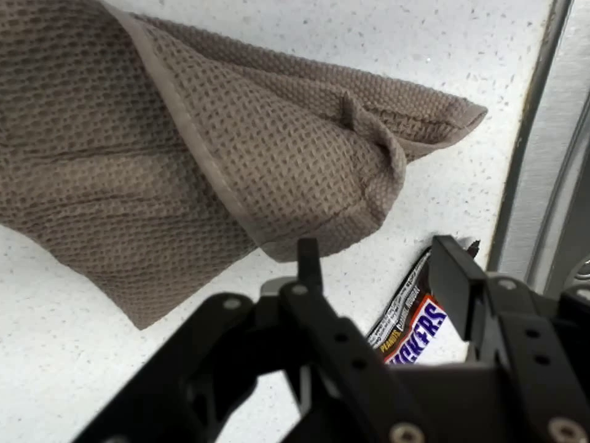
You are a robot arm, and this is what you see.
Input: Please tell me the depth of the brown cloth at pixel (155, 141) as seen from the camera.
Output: about 21.9 cm
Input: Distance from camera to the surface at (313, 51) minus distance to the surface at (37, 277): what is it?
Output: about -6.0 cm
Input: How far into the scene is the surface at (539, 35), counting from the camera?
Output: about 22.4 cm
